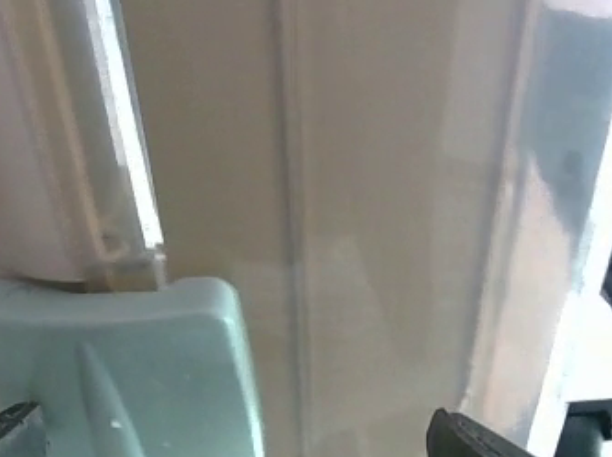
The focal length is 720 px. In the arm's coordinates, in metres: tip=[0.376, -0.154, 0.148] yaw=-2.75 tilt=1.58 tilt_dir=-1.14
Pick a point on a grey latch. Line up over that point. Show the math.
Grey latch: pixel (140, 378)
Spot straight below the gripper: (106, 428)
Offset right in the picture ≈ -0.015 m (as if seen from straight overhead; perspective puts the point's pixel right of the landing spot)
Offset up in the picture ≈ 0.001 m
Picture right, in the arm's axes = (cos(yaw), sin(yaw)) = (cos(-2.75), sin(-2.75)) = (-0.924, -0.382)
Picture up, in the arm's axes = (-sin(yaw), cos(yaw)) = (0.382, -0.924)
Move = offset right * picture right + offset up * picture up = -0.015 * (-0.924, -0.382) + 0.001 * (0.382, -0.924) = (0.014, 0.005) m
New position = tip + move = (0.376, -0.154) + (0.014, 0.005) = (0.390, -0.149) m
Distance to move = sqrt(0.014^2 + 0.005^2) = 0.015 m
Already lined up (within 0.02 m)? 0.015 < 0.02, so yes
